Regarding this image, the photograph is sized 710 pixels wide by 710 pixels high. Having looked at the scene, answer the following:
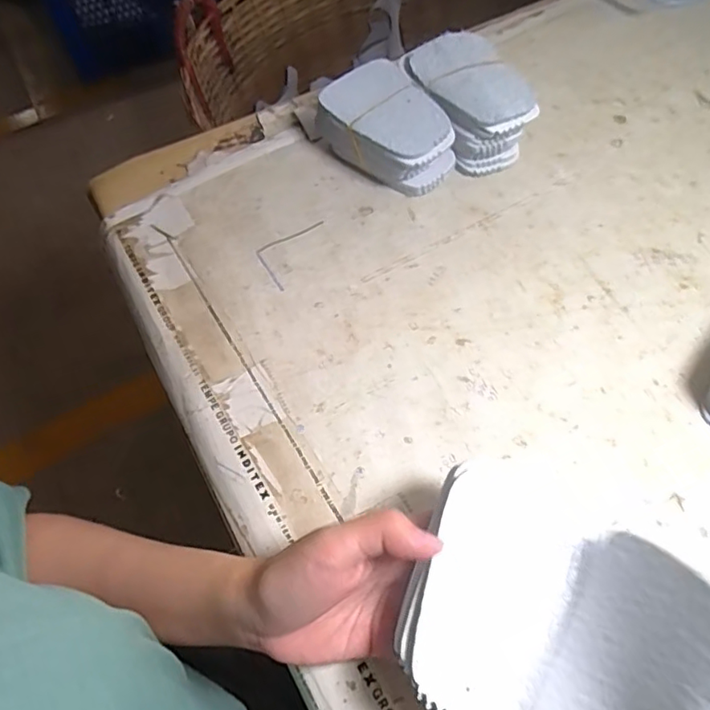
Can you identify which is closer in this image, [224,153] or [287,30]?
[224,153]

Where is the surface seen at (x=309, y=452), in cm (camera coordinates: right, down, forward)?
(-2.8, 6.0, 34.1)

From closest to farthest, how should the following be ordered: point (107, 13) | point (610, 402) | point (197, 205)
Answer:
point (610, 402) → point (197, 205) → point (107, 13)

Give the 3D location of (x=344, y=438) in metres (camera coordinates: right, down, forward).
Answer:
(-0.006, 0.052, 0.344)

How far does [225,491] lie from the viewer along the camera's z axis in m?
0.335

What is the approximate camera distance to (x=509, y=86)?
41.5 centimetres

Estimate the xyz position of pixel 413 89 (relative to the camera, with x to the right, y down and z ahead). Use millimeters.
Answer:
(45, -205, 425)

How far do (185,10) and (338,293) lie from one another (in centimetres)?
88.1

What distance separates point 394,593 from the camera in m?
0.276

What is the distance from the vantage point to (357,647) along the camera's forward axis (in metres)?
0.272

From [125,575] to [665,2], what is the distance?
2.302 feet

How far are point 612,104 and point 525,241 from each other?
18.2 centimetres

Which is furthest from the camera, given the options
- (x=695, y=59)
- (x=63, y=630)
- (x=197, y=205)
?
(x=695, y=59)

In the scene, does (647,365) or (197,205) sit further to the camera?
(197,205)

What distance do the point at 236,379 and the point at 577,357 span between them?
0.746ft

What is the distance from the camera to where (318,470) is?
0.334 m

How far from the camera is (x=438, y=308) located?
38.9cm

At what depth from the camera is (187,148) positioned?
48.1 centimetres

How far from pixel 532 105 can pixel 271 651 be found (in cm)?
39.4

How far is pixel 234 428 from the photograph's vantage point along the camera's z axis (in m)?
0.352

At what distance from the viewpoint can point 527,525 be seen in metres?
0.261

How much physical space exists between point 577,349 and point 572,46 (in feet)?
1.100

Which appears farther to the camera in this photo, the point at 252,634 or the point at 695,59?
the point at 695,59
